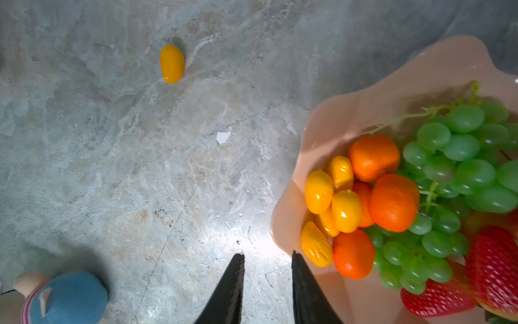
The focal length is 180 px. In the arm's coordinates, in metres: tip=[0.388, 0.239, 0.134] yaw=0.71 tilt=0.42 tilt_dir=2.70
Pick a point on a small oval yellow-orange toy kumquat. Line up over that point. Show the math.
Small oval yellow-orange toy kumquat: pixel (315, 244)
Going straight down, the gripper lands at: (277, 216)
Error right in the picture ≈ 0.034 m
Error up in the picture ≈ -0.025 m
Picture right, in the arm's axes = (cos(yaw), sin(yaw)) = (cos(0.71), sin(0.71)) = (0.758, 0.652)
Picture up, in the arm's axes = (-sin(yaw), cos(yaw)) = (-0.652, 0.758)
Move = error right × picture right + error up × picture up = 0.034 × (0.758, 0.652) + (-0.025) × (-0.652, 0.758) = (0.042, 0.003) m
New position = tip + move = (0.388, 0.239) + (0.042, 0.003) = (0.430, 0.242) m
Distance to move = √(0.042² + 0.003²) = 0.042 m
Already lined up (within 0.02 m)? 0.042 ≥ 0.02, so no
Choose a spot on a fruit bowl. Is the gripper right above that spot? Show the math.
Fruit bowl: pixel (434, 79)
Going straight down, the gripper lands at: (277, 216)
Error right in the picture ≈ 0.118 m
Error up in the picture ≈ 0.105 m
Picture right, in the arm's axes = (cos(yaw), sin(yaw)) = (cos(0.71), sin(0.71)) = (0.758, 0.652)
Picture up, in the arm's axes = (-sin(yaw), cos(yaw)) = (-0.652, 0.758)
Move = error right × picture right + error up × picture up = 0.118 × (0.758, 0.652) + 0.105 × (-0.652, 0.758) = (0.021, 0.157) m
New position = tip + move = (0.388, 0.239) + (0.021, 0.157) = (0.409, 0.396) m
Distance to move = √(0.021² + 0.157²) = 0.158 m
Lined up (within 0.02 m)? 0.158 ≥ 0.02, so no
